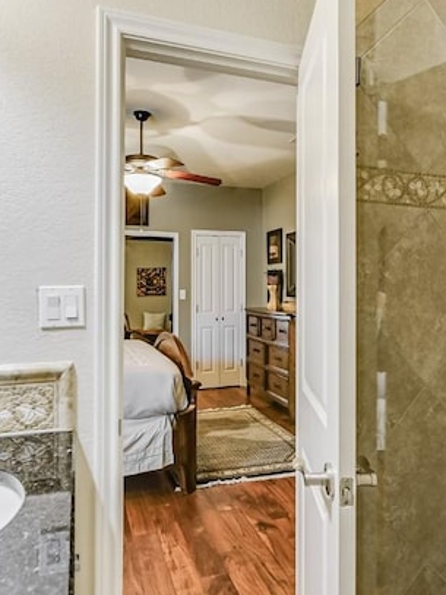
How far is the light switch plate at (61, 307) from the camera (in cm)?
125.9
